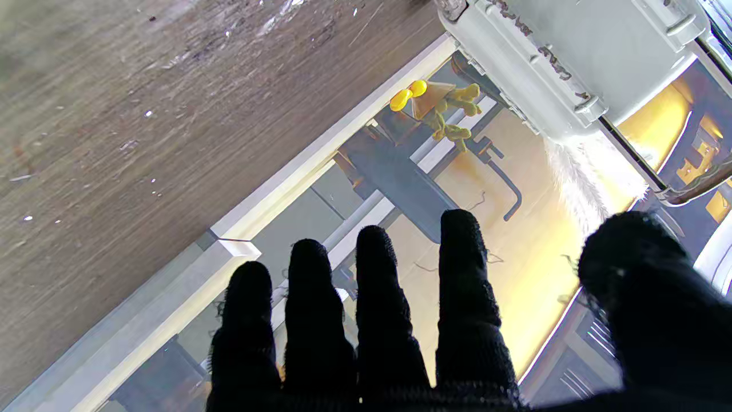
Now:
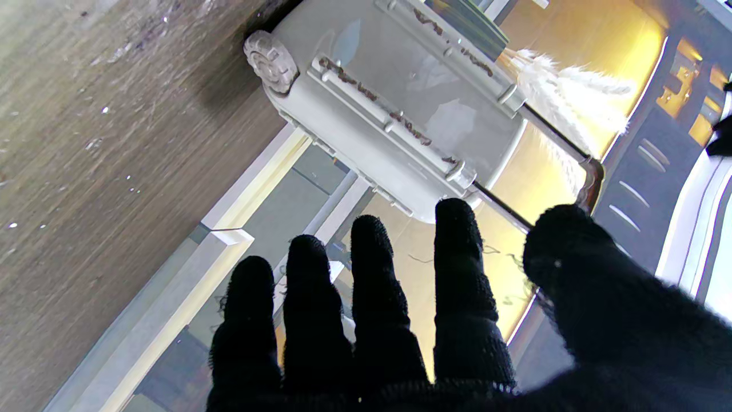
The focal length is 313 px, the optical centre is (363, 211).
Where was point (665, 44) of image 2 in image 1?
[688, 118]
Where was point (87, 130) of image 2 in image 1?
[126, 131]
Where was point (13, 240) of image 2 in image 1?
[24, 233]
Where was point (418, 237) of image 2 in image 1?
[428, 276]
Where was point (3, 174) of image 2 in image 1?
[31, 167]
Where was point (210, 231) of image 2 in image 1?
[218, 239]
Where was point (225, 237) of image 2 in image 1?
[231, 248]
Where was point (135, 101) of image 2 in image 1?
[178, 108]
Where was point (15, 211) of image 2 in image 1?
[34, 204]
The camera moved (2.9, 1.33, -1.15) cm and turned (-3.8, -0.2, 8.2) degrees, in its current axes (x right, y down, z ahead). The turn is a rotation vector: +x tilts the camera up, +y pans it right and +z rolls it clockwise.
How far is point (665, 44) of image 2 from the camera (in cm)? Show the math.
In image 1: (688, 118)
Lens distortion: too large to triangulate
Estimated depth ~ 71.9 cm
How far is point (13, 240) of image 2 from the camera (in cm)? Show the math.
In image 1: (24, 233)
Lens distortion: too large to triangulate
Estimated depth ~ 22.8 cm
